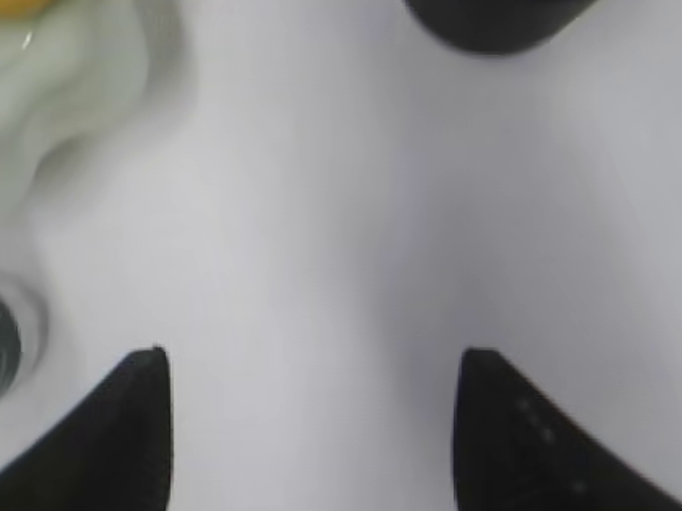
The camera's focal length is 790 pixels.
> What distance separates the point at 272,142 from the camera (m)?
It's roughly 0.328 m from the lens.
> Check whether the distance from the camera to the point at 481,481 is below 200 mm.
yes
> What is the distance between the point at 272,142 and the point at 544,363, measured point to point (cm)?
About 14.4 cm, straight-line.
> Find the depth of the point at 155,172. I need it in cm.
33.0 cm from the camera.
